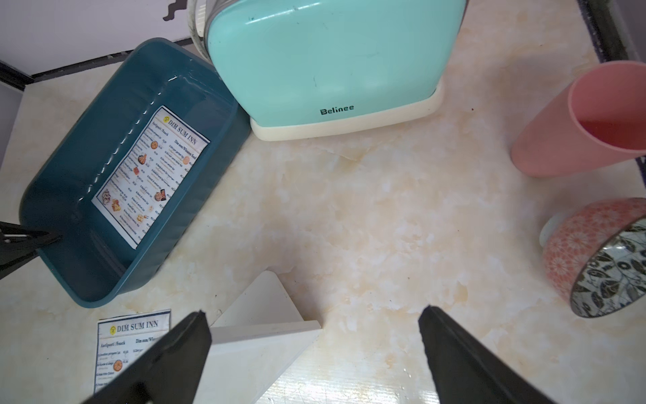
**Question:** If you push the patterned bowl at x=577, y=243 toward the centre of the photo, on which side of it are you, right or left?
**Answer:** Right

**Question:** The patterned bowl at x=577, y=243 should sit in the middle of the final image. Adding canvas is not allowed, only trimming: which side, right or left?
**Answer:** Left

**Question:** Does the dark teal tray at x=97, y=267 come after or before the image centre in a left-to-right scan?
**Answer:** Before

